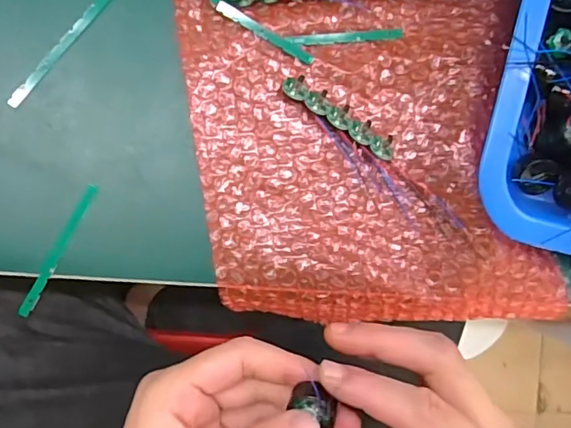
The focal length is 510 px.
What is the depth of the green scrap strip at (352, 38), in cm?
27.4
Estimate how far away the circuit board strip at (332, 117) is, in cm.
26.9
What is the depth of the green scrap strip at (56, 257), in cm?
25.3
